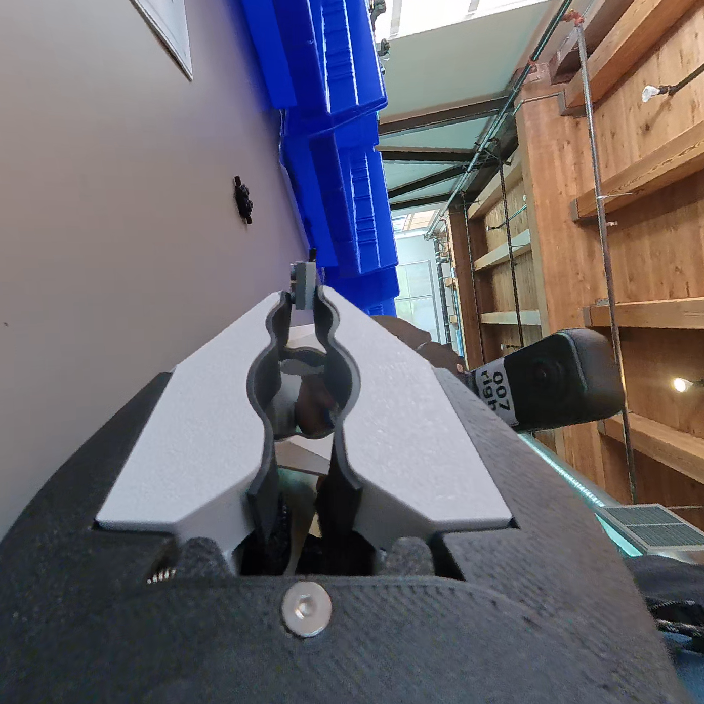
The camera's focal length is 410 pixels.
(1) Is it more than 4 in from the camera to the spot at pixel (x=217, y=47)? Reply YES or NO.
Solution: YES.
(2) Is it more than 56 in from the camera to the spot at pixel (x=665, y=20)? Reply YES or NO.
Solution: YES.
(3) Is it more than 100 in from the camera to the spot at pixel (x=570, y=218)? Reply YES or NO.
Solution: YES.
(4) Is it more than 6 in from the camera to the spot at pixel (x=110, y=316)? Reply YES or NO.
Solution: NO.
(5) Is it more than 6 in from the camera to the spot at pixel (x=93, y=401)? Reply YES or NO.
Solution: NO.
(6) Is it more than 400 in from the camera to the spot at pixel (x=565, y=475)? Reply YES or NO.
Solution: NO.
